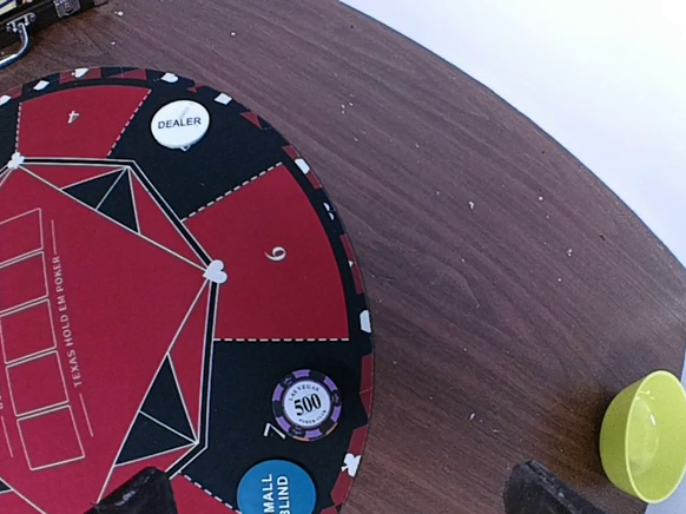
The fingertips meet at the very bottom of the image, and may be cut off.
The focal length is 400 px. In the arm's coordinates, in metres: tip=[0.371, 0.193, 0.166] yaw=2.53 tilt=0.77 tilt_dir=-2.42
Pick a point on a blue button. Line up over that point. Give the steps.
Blue button: pixel (277, 489)
Spot straight below the gripper: (287, 448)
Gap right in the picture ≈ -0.006 m
Gap up in the picture ≈ -0.026 m
Picture right, in the arm's axes = (cos(yaw), sin(yaw)) = (cos(2.53), sin(2.53)) = (-0.819, 0.574)
Picture up, in the arm's axes = (-sin(yaw), cos(yaw)) = (-0.574, -0.819)
Move = gap right · picture right + gap up · picture up = -0.006 · (-0.819, 0.574) + (-0.026) · (-0.574, -0.819) = (0.020, 0.018) m
New position = tip + move = (0.371, 0.193) + (0.020, 0.018) = (0.391, 0.211) m
Length of the move = √(0.020² + 0.018²) = 0.027 m
Lined up already (within 0.02 m)? 0.027 ≥ 0.02, so no
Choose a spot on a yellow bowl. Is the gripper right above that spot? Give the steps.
Yellow bowl: pixel (647, 429)
Spot straight below the gripper: (287, 448)
Gap right in the picture ≈ 0.327 m
Gap up in the picture ≈ -0.026 m, ignoring height (the point only appears above the landing spot because of the viewpoint)
Picture right, in the arm's axes = (cos(yaw), sin(yaw)) = (cos(2.53), sin(2.53)) = (-0.819, 0.574)
Picture up, in the arm's axes = (-sin(yaw), cos(yaw)) = (-0.574, -0.819)
Move = gap right · picture right + gap up · picture up = 0.327 · (-0.819, 0.574) + (-0.026) · (-0.574, -0.819) = (-0.253, 0.209) m
New position = tip + move = (0.371, 0.193) + (-0.253, 0.209) = (0.118, 0.402) m
Length of the move = √((-0.253)² + 0.209²) = 0.328 m
Lined up (within 0.02 m)? 0.328 ≥ 0.02, so no
